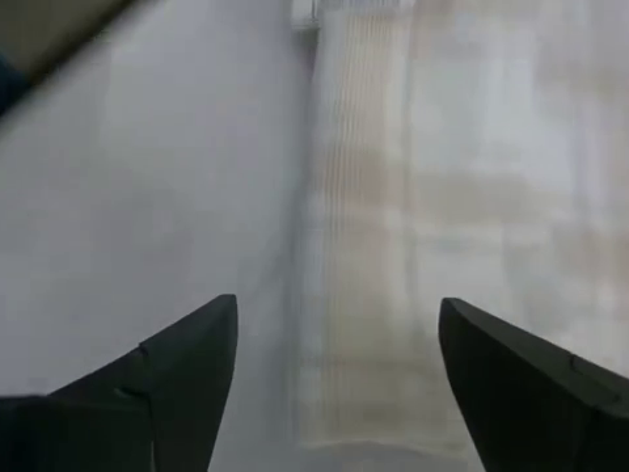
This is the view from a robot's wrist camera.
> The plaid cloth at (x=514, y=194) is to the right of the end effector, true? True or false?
true
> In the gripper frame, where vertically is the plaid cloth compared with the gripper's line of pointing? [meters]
0.015 meters up
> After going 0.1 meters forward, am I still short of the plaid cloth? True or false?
false
